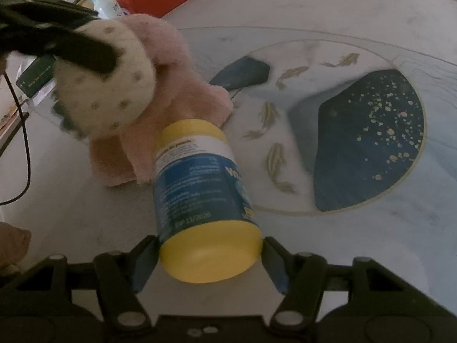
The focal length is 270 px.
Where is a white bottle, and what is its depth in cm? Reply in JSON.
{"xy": [106, 4], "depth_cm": 43.2}
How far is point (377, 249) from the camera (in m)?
0.15
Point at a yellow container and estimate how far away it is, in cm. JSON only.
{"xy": [210, 236], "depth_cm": 12.1}
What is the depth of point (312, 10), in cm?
35.7
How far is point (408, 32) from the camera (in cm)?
25.5
